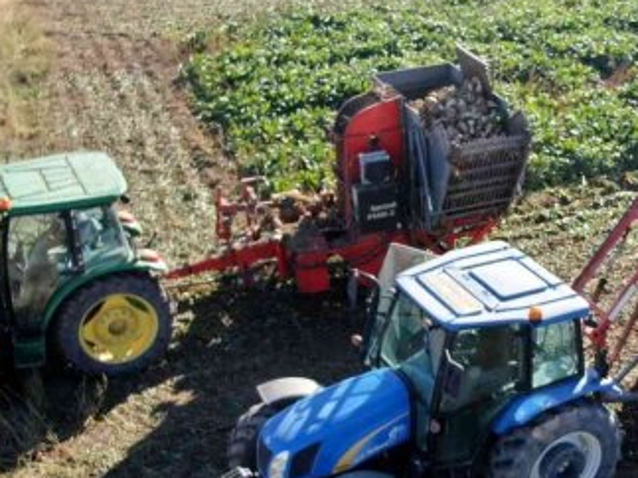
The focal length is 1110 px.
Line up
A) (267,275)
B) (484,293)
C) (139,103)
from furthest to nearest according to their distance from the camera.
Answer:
(139,103) → (267,275) → (484,293)

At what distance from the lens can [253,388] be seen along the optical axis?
12.3 metres

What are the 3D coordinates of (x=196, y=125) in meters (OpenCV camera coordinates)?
(-2.08, -1.95, 19.53)

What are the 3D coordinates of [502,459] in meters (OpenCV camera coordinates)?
(1.52, 1.83, 9.02)

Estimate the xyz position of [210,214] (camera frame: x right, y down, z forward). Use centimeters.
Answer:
(-156, -36, 1648)

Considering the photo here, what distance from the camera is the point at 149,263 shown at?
12.5 meters

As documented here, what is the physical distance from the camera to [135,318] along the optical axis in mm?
12473

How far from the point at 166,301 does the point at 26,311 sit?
1.45m

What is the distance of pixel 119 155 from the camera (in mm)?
18736

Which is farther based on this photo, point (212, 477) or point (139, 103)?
point (139, 103)

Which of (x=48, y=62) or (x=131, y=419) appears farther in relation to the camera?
(x=48, y=62)

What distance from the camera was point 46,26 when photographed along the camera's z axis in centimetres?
2565

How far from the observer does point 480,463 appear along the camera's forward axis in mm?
9372

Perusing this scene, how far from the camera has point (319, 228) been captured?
14.0 meters

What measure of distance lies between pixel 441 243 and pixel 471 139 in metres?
1.38

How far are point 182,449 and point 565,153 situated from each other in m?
8.27

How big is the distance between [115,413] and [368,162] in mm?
4023

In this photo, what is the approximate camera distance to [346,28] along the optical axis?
76.7 ft

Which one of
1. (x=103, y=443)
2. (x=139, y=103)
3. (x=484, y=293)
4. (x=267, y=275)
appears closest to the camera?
(x=484, y=293)

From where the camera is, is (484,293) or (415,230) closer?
(484,293)

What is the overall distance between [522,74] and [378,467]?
1268 centimetres

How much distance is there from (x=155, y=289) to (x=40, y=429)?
189 centimetres

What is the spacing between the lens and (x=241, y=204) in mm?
14917
